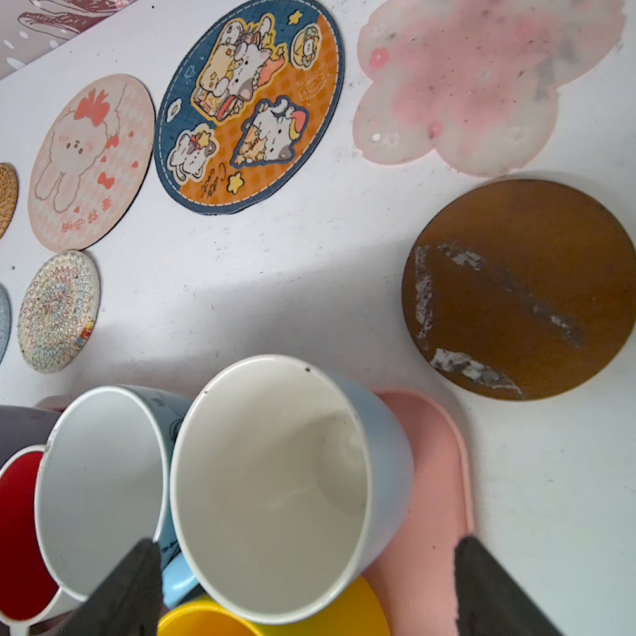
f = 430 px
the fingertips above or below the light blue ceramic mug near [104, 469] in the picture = below
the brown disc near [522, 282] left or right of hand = right
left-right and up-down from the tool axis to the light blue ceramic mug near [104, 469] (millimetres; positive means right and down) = (-105, 77)
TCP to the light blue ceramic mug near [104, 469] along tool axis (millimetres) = 101
